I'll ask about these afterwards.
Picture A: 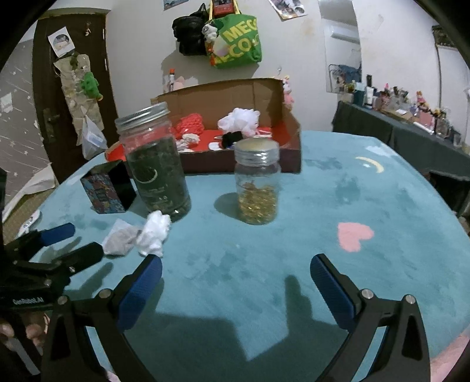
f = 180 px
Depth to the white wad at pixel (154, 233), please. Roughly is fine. 0.16 meters
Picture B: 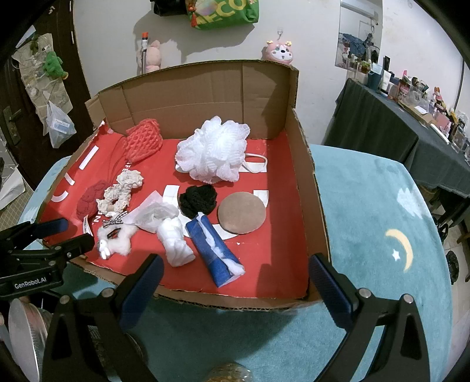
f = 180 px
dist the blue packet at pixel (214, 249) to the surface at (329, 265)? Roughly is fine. 0.11 meters
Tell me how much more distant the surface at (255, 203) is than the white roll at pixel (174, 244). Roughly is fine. 0.04 meters
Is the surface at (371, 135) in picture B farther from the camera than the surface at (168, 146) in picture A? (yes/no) yes
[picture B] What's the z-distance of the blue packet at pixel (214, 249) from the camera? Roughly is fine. 0.16 meters
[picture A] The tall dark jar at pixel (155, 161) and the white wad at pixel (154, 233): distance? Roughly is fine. 0.07 meters
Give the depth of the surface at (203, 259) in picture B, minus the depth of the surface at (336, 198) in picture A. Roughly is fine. -0.03 meters
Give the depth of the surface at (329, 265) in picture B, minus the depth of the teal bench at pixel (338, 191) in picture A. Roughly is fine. -0.13 meters
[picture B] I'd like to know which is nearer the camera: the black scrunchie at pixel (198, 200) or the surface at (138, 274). the surface at (138, 274)
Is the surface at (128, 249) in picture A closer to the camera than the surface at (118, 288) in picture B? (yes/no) no
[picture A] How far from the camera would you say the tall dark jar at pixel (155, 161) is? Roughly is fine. 0.15 meters
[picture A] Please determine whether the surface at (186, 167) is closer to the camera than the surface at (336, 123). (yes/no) yes
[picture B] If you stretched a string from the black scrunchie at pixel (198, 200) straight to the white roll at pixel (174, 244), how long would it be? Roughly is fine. 0.05 meters
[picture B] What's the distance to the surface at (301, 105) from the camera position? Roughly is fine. 0.94 meters
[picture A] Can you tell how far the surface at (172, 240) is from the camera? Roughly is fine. 0.17 meters
